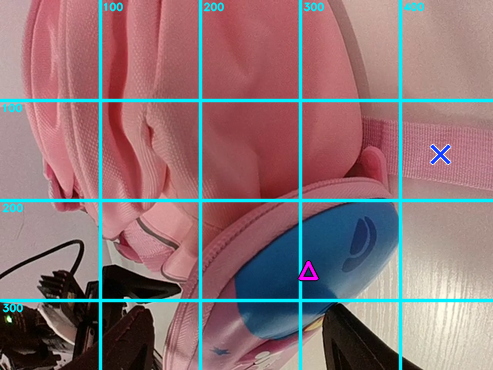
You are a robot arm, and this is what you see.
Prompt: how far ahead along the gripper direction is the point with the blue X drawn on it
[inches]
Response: About 1.3 inches, forward only.

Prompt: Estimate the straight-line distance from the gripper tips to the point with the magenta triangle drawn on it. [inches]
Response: Close to 1.3 inches.

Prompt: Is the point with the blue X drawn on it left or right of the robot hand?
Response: The point with the blue X drawn on it? right.

